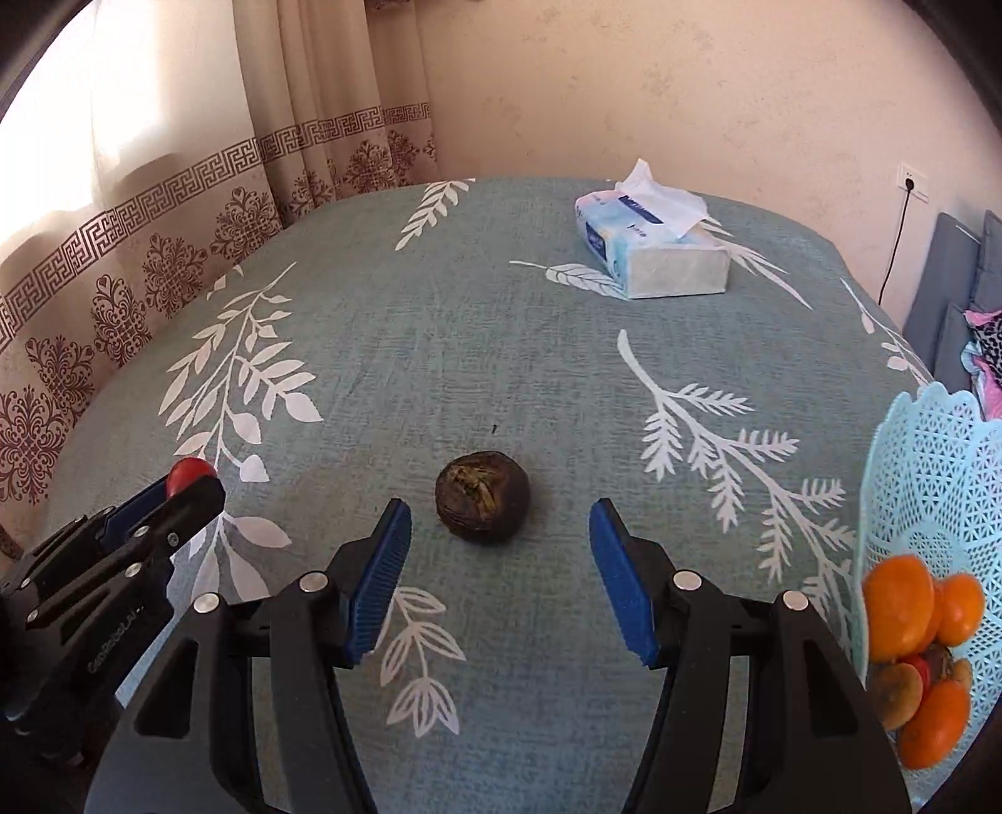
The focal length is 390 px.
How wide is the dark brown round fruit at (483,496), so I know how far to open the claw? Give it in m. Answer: 0.039 m
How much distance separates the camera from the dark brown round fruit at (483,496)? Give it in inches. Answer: 5.7 in
